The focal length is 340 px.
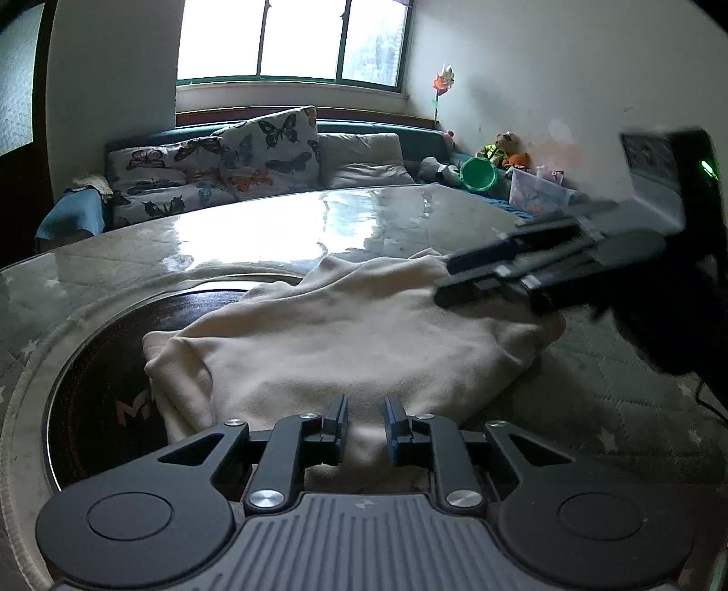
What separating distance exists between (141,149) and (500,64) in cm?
235.0

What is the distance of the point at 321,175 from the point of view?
178.4 cm

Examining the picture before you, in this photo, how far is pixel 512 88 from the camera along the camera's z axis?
1765mm

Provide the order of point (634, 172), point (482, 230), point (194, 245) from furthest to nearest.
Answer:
point (482, 230), point (194, 245), point (634, 172)

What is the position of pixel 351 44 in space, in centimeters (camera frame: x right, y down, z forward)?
(-11.7, -237.6, 219.1)

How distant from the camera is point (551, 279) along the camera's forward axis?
14.5 centimetres

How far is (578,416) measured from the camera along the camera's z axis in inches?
7.54

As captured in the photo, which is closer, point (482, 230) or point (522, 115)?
point (482, 230)

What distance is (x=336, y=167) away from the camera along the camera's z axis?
1.80 metres

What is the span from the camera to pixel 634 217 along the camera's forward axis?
0.495 ft

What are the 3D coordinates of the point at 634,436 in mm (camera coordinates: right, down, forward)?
(198, 87, 175)

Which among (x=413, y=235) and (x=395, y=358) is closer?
(x=395, y=358)

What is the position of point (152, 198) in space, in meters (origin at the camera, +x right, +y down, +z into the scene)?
(-0.938, -0.529, 1.194)

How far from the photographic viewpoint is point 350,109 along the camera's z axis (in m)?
2.13

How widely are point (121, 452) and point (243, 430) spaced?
11.4 centimetres

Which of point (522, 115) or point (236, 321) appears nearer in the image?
point (236, 321)

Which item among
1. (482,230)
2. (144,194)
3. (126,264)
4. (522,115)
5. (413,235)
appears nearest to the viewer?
(126,264)

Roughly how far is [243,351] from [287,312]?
0.05m

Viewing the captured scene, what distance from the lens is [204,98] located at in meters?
1.74

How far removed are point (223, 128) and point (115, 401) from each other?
5.762ft

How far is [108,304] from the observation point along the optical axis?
0.23 m

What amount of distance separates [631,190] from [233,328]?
2.11 metres

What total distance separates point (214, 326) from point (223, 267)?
0.12 meters
